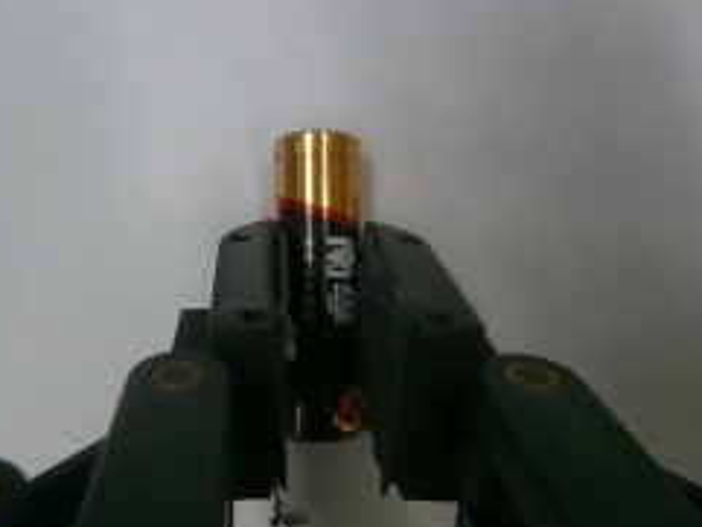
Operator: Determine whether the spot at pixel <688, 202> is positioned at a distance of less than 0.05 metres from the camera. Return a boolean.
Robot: False
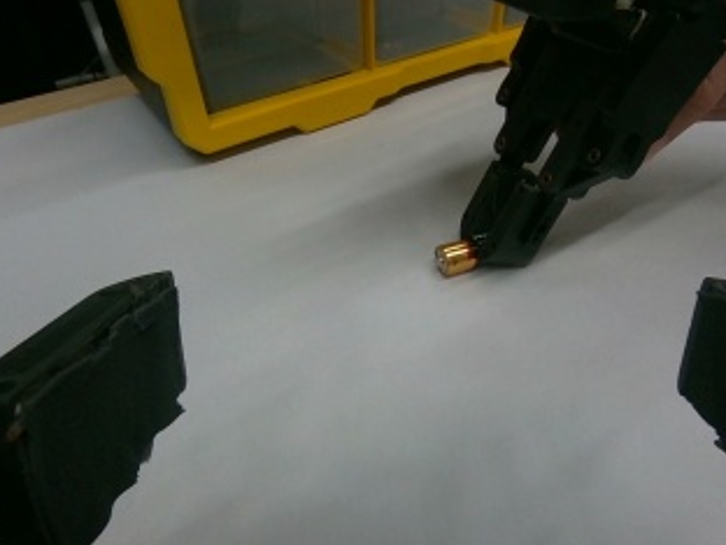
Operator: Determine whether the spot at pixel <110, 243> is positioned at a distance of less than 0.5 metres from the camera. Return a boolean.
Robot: True
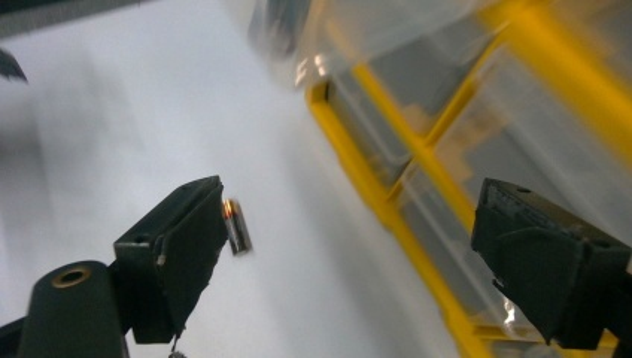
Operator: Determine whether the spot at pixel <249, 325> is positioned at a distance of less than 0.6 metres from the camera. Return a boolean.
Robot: True
